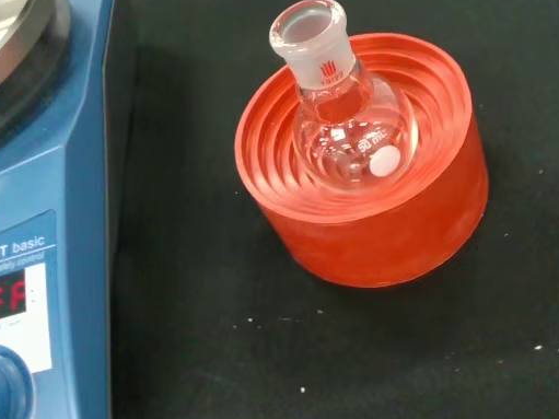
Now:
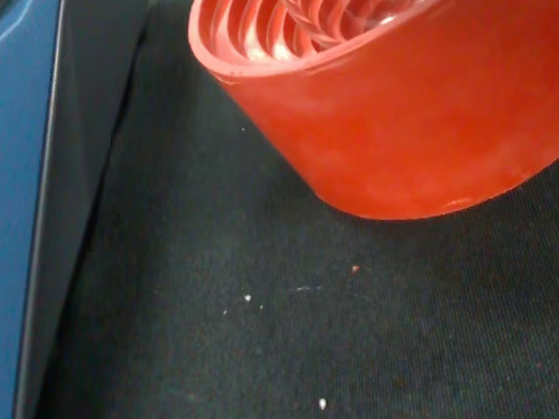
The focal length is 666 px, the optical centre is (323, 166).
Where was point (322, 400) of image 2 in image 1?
[302, 388]
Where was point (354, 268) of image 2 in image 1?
[319, 311]
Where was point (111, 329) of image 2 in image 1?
[149, 327]
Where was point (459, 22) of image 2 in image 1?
[404, 213]
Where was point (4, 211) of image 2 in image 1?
[92, 251]
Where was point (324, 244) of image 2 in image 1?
[300, 292]
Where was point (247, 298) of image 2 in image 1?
[250, 319]
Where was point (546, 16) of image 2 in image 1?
[444, 207]
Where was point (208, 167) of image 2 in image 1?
[211, 217]
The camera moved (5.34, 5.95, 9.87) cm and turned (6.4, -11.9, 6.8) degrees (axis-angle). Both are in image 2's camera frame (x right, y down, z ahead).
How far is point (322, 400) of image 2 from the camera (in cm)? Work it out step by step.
In image 1: (302, 388)
Lens distortion: small
Corrected for the turn = (302, 388) rotated by (-6.4, 11.9, -6.8) degrees = (477, 472)
Parallax in x = 477 − 322 = 155 px
Pixels from centre = 477 − 323 = 154 px
Depth = (focal length × move right − pixels from centre × move ahead) / parallax = (666 × 5.34 − 154 × 9.87) / 155 = (3556.44 − 1519.98) / 155 = 2036.46 / 155 = 13.1 cm
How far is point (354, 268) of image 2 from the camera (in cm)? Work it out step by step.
In image 1: (319, 311)
Lens distortion: small
Corrected for the turn = (319, 311) rotated by (-6.4, 11.9, -6.8) degrees = (484, 387)
Parallax in x = 484 − 354 = 130 px
Pixels from centre = 484 − 323 = 161 px
Depth = (focal length × move right − pixels from centre × move ahead) / parallax = (666 × 5.34 − 161 × 9.87) / 130 = (3556.44 − 1589.07) / 130 = 1967.37 / 130 = 15.1 cm
